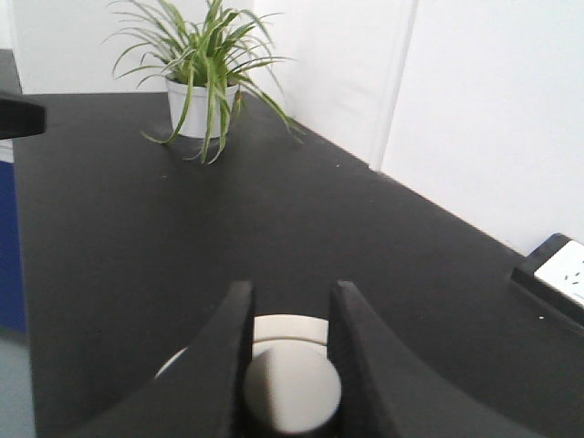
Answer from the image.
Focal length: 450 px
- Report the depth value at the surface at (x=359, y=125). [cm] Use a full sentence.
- The z-distance from the camera to the surface at (x=359, y=125) is 111.8 cm.
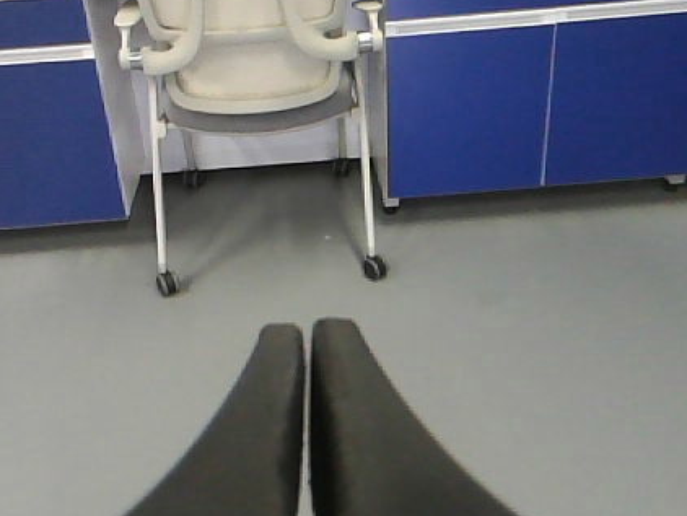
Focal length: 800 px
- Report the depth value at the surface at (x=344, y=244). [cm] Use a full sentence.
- The z-distance from the camera to the surface at (x=344, y=244) is 195.4 cm.
